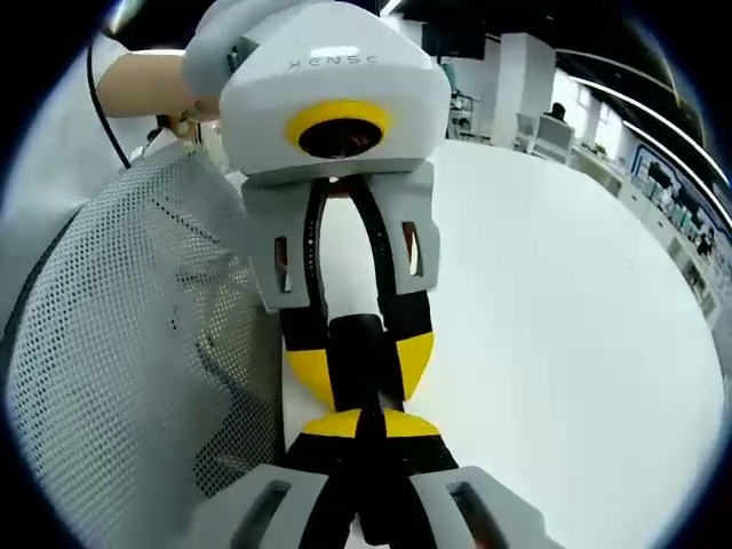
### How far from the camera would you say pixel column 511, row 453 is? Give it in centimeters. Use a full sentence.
Pixel column 511, row 453 is at a depth of 11.5 cm.

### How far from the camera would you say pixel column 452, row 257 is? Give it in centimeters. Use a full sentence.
Pixel column 452, row 257 is at a depth of 23.8 cm.

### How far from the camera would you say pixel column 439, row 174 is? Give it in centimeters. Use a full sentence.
Pixel column 439, row 174 is at a depth of 38.9 cm.

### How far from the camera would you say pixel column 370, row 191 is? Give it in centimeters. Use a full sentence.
Pixel column 370, row 191 is at a depth of 10.5 cm.

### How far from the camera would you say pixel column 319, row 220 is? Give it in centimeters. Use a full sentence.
Pixel column 319, row 220 is at a depth of 12.1 cm.

